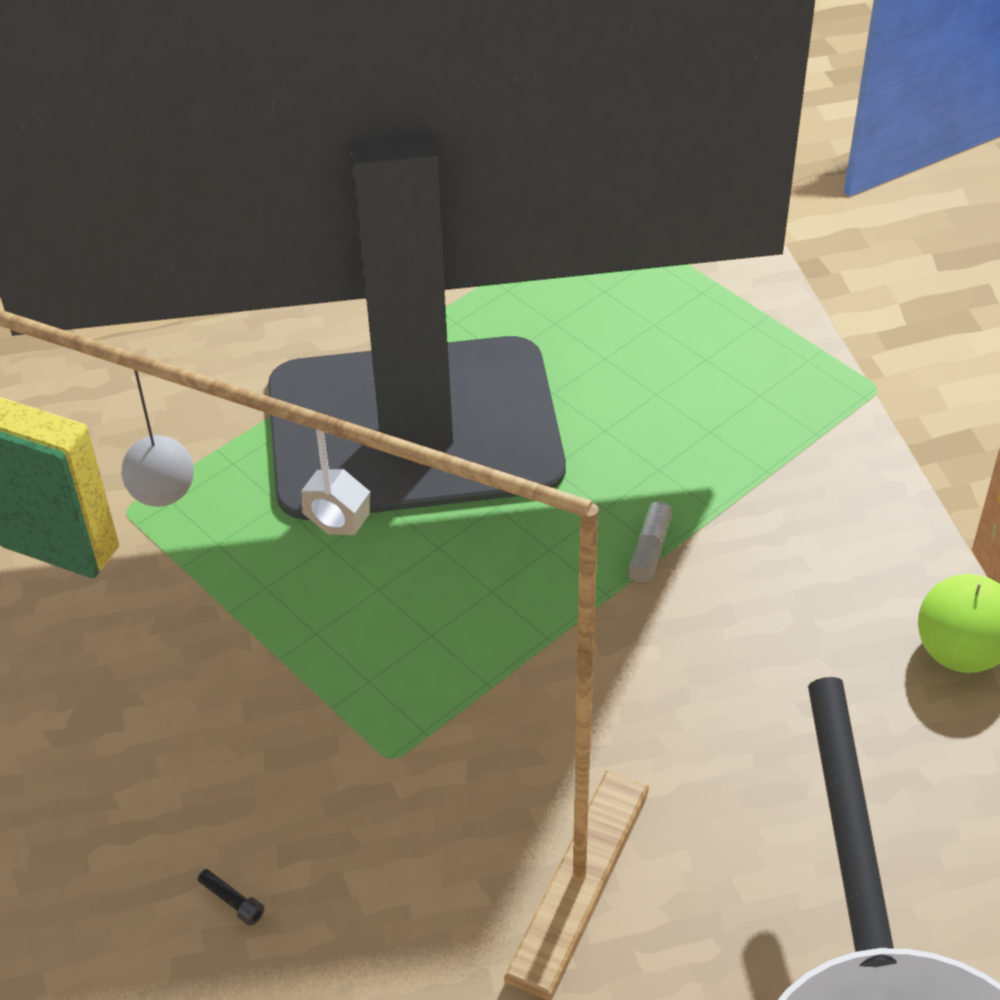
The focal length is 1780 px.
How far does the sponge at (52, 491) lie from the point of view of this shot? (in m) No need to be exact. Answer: It's 1.0 m away.
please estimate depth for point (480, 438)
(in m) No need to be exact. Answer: About 1.4 m.
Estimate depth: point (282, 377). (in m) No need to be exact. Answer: 1.4 m.
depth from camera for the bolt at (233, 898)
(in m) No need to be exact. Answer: Roughly 1.1 m from the viewpoint.
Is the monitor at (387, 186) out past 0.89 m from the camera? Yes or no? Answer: yes
